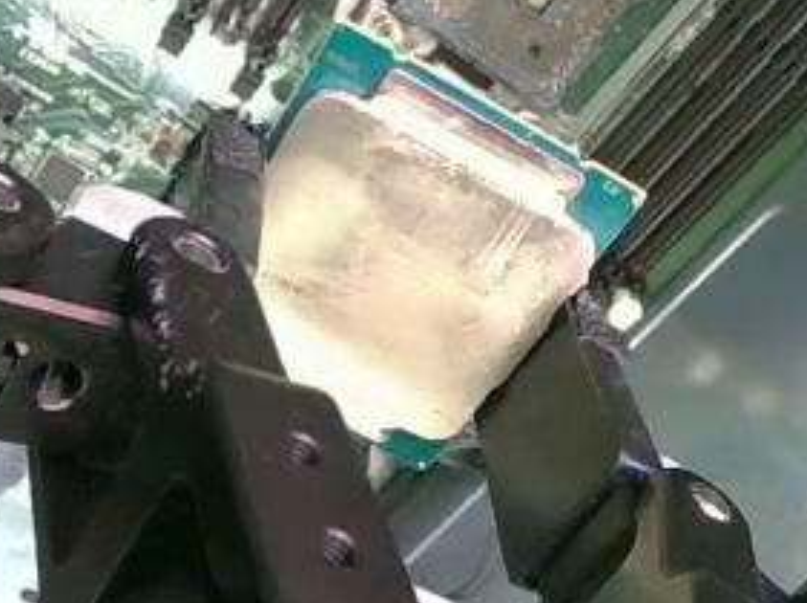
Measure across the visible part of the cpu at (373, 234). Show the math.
Real size: about 4.2 cm
Edges: (267, 170), (540, 335)
Apparent size = sqrt((540 - 267)^2 + (335 - 170)^2) = 319 px
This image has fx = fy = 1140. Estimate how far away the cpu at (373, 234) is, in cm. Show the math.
Distance from the camera = focal length * real size / apparent size = 1140 * 4.2 / 319 = 15.0 cm
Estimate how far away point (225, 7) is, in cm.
28.5
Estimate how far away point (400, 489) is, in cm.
39.9
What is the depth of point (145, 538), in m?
0.092
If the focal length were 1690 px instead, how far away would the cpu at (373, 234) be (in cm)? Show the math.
Distance from the camera = focal length * real size / apparent size = 1690 * 4.2 / 319 = 22.3 cm
